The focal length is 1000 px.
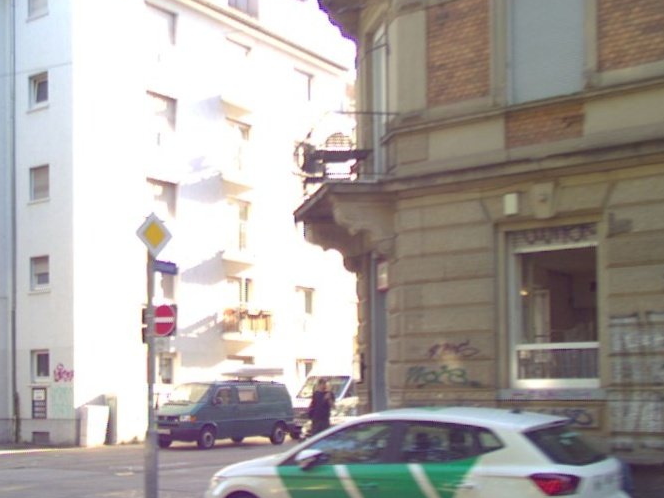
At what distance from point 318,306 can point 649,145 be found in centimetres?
2611

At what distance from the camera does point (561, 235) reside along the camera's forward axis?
15.0 metres

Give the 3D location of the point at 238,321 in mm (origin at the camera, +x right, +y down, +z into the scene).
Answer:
(-3169, 2376, 33770)

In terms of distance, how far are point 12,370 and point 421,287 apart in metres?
17.7

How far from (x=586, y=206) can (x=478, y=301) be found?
6.31 ft

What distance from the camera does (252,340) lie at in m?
34.1

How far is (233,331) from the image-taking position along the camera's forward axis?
33680 mm

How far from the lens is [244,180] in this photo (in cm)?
3480

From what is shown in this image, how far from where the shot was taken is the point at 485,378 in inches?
590

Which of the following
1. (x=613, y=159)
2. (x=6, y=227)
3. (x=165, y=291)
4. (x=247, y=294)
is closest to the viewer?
(x=613, y=159)

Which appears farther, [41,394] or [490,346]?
[41,394]

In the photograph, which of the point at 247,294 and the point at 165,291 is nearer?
the point at 165,291

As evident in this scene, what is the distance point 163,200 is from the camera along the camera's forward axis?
32.3 m

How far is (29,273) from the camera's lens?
29.4 metres

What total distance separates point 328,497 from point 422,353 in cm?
668

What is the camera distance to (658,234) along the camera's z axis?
14.1 metres

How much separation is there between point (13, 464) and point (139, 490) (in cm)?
778

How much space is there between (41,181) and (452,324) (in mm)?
17883

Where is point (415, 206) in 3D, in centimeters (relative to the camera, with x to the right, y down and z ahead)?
(123, -61, 1592)

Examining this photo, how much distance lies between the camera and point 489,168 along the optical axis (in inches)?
596

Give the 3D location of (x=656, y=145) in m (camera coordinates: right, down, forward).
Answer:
(4.08, -1.24, 14.01)

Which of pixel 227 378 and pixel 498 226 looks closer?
pixel 498 226

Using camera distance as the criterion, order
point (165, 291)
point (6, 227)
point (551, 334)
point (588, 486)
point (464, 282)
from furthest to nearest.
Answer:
1. point (165, 291)
2. point (6, 227)
3. point (551, 334)
4. point (464, 282)
5. point (588, 486)
